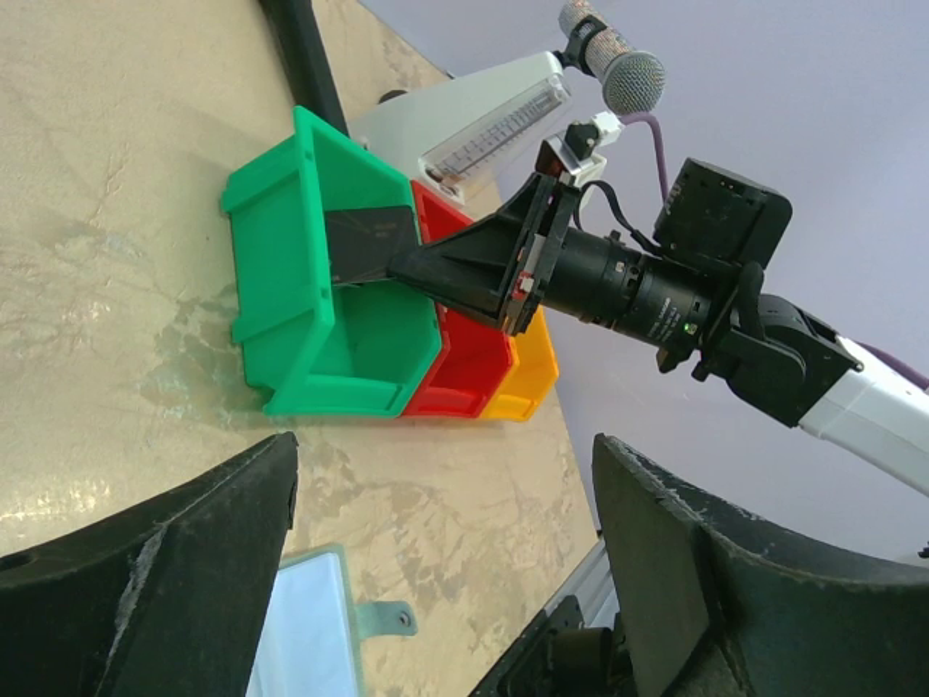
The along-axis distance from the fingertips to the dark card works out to 23.5 cm.
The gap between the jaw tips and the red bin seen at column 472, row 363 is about 37.3 cm.
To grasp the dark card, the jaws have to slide left.
